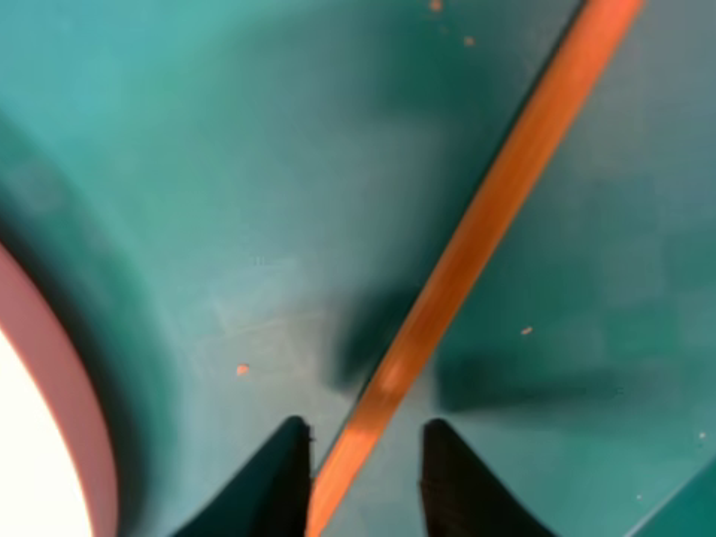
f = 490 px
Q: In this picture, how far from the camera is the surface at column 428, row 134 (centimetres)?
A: About 8.6 centimetres.
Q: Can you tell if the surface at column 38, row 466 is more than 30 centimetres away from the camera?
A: No.
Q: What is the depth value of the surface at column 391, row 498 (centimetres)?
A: About 11.4 centimetres.
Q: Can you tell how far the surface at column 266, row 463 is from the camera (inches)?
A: About 2.9 inches.
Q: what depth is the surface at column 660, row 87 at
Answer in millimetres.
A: About 77 millimetres.
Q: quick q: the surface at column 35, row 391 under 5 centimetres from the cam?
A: No.
